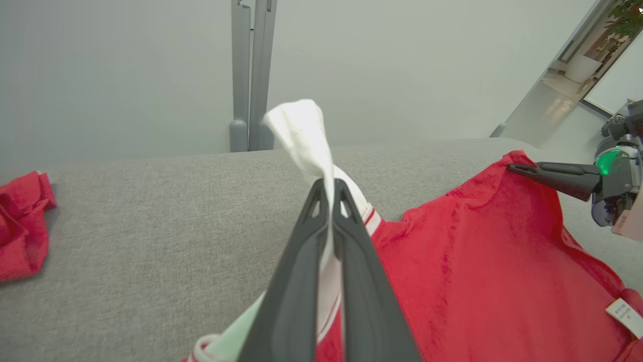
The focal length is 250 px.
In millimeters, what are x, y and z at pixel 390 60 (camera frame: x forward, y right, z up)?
(589, 167, 274)

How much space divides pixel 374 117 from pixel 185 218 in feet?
1.952

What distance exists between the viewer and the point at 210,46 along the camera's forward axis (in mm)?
441

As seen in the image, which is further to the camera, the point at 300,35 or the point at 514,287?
the point at 300,35

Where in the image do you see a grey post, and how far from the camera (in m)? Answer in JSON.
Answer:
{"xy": [260, 76], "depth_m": 0.512}

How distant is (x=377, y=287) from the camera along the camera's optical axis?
0.199 ft

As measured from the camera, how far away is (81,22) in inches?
13.87

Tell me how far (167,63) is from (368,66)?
42.2 cm

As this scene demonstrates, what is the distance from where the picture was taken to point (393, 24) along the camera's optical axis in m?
0.530

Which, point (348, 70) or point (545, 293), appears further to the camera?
point (348, 70)

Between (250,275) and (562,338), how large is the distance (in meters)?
0.258

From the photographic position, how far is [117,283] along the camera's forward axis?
6.22 inches

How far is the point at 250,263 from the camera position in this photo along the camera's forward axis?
0.187 meters

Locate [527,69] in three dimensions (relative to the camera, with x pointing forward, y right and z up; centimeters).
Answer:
(78.7, 68.5, 34.7)

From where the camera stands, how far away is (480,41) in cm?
64.4

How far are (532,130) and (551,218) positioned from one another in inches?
107.69

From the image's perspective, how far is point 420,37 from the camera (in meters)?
0.574

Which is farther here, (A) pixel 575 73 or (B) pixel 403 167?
(A) pixel 575 73
